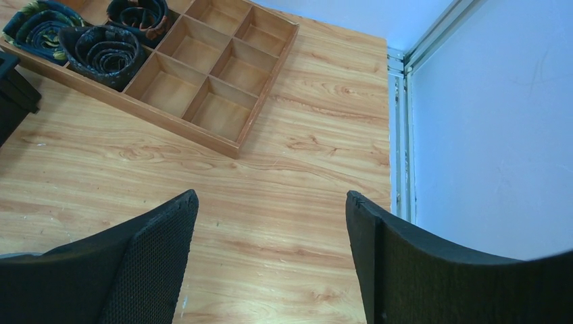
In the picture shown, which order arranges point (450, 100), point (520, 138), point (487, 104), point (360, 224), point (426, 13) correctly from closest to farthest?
point (360, 224) → point (520, 138) → point (487, 104) → point (450, 100) → point (426, 13)

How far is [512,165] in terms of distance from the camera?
0.366m

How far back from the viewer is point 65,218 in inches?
14.52

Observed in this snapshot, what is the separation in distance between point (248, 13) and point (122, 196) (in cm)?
35.5

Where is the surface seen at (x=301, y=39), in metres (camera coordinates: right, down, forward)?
(0.033, -0.232, 0.555)

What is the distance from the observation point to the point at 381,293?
96mm

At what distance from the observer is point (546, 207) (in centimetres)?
31.8

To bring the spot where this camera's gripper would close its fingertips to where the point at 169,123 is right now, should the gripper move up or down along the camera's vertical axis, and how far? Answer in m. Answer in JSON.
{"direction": "up", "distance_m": 0.071}

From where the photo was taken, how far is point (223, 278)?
385 mm

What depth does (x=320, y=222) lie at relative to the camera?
0.441m

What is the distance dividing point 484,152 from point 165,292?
453mm

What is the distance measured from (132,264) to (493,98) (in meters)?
0.492

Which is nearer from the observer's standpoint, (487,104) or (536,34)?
(536,34)

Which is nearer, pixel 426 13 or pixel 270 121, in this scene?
pixel 270 121

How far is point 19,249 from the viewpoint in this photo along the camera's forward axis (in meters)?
0.347

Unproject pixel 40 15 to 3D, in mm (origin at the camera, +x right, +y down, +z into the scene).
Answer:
(-340, -202, 402)

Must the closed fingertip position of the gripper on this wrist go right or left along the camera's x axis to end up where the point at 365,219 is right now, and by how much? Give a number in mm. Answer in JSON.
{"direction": "right", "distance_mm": 38}

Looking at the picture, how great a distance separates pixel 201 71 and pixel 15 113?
248 millimetres

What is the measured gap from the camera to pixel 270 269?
40.2 centimetres

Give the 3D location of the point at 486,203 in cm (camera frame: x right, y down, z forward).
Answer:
(27.6, 5.9, 39.2)

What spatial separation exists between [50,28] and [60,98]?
9.8 centimetres

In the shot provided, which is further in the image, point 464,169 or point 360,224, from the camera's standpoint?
point 464,169

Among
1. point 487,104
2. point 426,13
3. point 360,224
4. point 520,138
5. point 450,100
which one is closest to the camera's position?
point 360,224

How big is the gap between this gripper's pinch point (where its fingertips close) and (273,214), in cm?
28.6

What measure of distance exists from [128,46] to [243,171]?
0.806 ft

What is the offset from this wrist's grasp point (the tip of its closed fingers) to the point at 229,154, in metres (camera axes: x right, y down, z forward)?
(-0.075, -0.028, 0.286)

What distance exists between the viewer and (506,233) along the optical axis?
1.168ft
